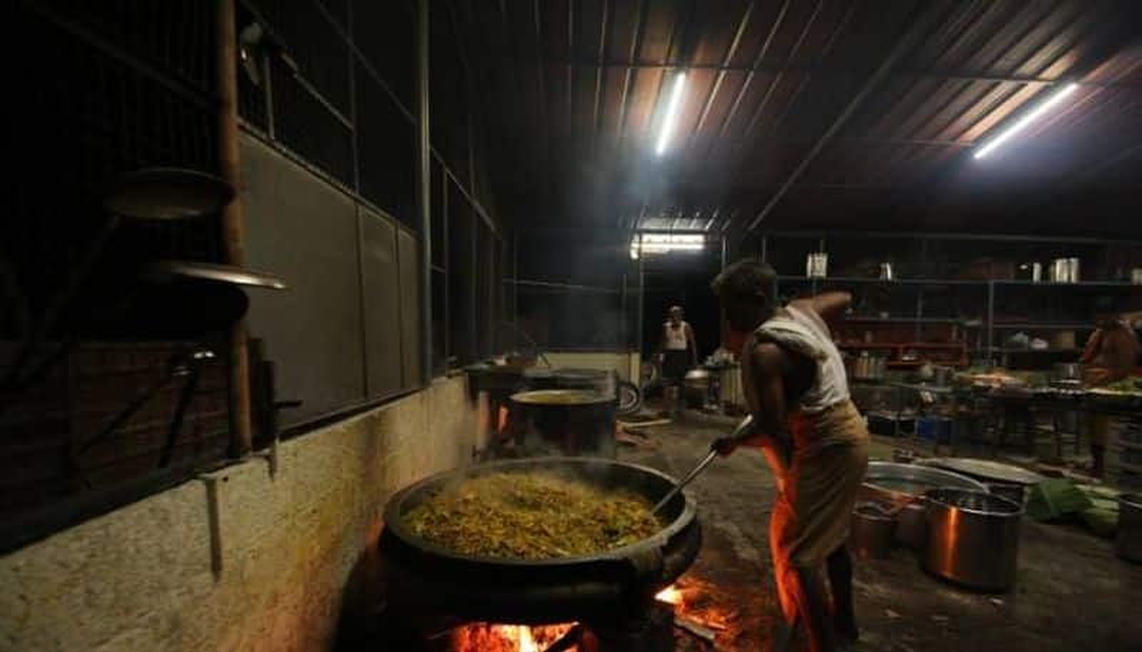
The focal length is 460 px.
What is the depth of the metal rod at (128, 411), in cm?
109.6
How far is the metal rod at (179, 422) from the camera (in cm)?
121.5
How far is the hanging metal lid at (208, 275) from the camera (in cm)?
96.3
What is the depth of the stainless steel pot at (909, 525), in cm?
361.1
